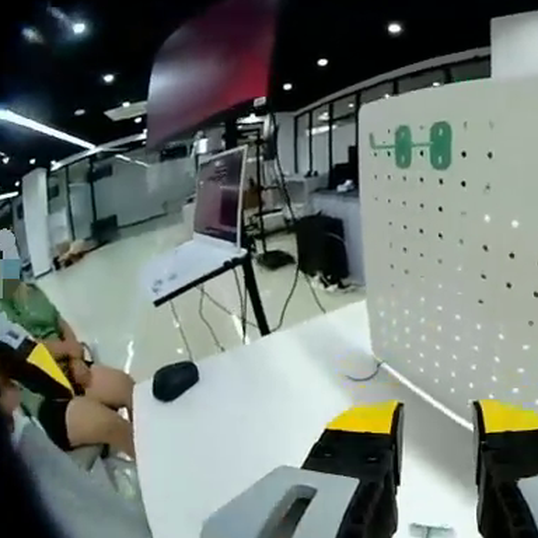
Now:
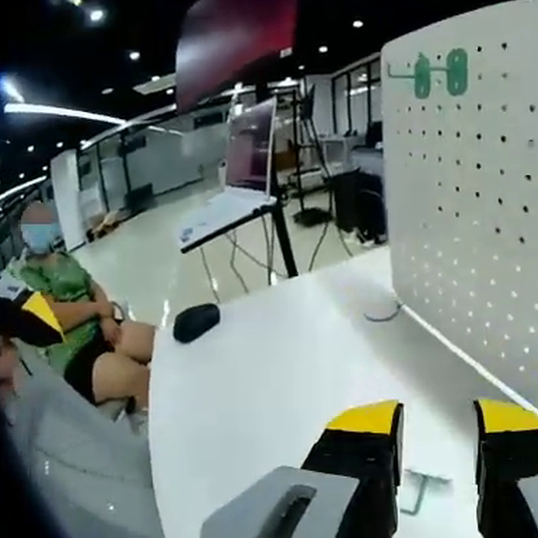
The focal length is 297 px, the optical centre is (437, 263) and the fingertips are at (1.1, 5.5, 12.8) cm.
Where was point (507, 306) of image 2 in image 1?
[491, 368]
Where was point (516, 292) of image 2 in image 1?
[498, 356]
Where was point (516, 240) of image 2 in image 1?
[498, 310]
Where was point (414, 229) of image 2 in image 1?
[394, 295]
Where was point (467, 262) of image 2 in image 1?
[450, 329]
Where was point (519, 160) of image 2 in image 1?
[502, 238]
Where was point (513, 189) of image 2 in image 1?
[495, 264]
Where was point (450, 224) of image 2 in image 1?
[432, 293]
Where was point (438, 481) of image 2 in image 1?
[440, 529]
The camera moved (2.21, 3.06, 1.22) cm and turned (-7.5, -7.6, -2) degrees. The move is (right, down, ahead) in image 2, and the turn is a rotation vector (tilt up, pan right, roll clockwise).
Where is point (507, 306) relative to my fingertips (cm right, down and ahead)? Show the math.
Same point in image 1: (491, 368)
Lens distortion: too large to triangulate
Depth ≈ 26.7 cm
Right of the camera ≈ 6.5 cm
Down from the camera ≈ 3.9 cm
Offset = (right, down, depth) - fingertips = (6.5, 3.9, 26.7) - (1.1, 5.5, 12.8) = (5.4, -1.6, 13.9) cm
Between the fingers? no
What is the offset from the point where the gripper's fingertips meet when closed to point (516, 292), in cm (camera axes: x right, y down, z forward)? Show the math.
Same point in image 1: (498, 356)
Lens distortion: too large to triangulate
Depth ≈ 25.3 cm
Right of the camera ≈ 6.9 cm
Down from the camera ≈ 2.5 cm
Offset = (right, down, depth) - fingertips = (6.9, 2.5, 25.3) - (1.1, 5.5, 12.8) = (5.8, -3.0, 12.5) cm
Between the fingers? no
